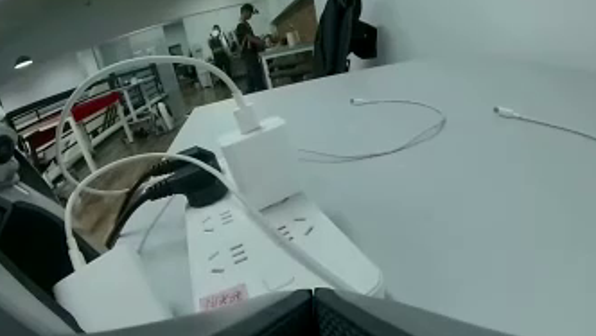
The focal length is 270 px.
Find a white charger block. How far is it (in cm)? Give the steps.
Position in the image: (261, 159)
Edge pixels: (232, 175), (296, 152)
Size in the image = sqrt((296 - 232)^2 + (175 - 152)^2) = 68 px
Actual size ≈ 4.6 cm
Depth = focal length * actual size / size in the image = 270 * 4.6 / 68 = 18.3 cm
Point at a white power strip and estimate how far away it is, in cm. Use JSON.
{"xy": [237, 265], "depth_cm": 14.1}
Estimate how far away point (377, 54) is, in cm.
199.3
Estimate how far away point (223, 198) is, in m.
0.210
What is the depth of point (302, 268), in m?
0.132
